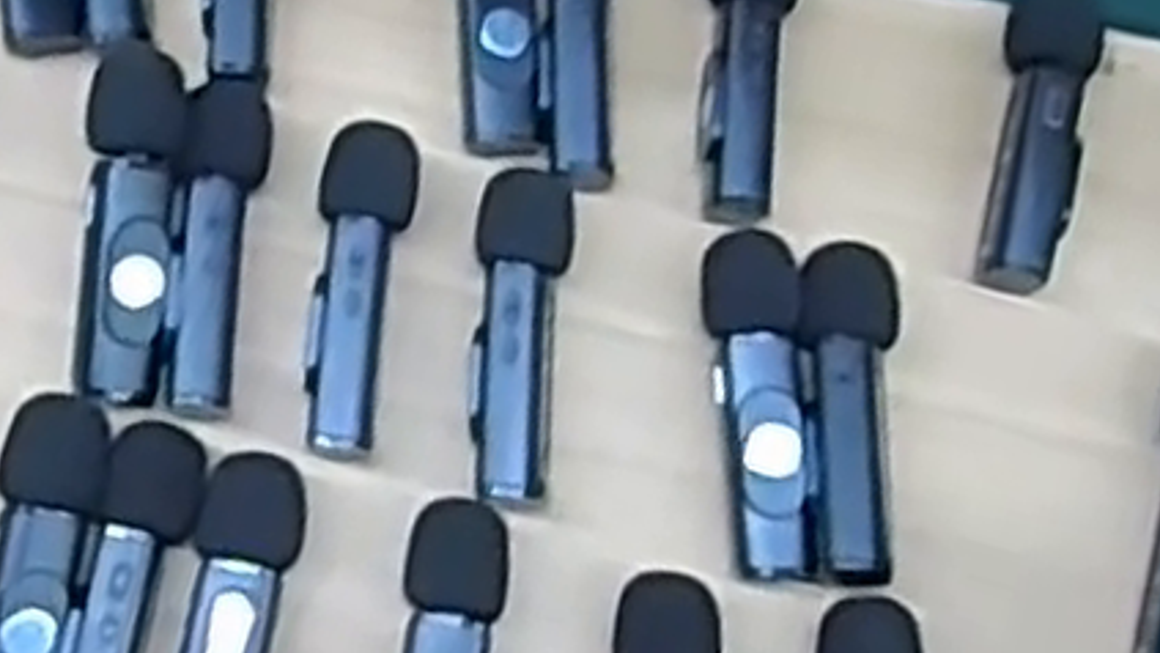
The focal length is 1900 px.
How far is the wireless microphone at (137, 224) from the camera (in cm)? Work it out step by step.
Edge pixels: (140, 41), (124, 407)
Real span across the line of sight ~ 7.1 cm
Span in the image = sqrt((140 - 124)**2 + (407 - 41)**2) = 366 px
Depth = focal length * real span / span in the image = 1900 * 7.1 / 366 = 36.9 cm
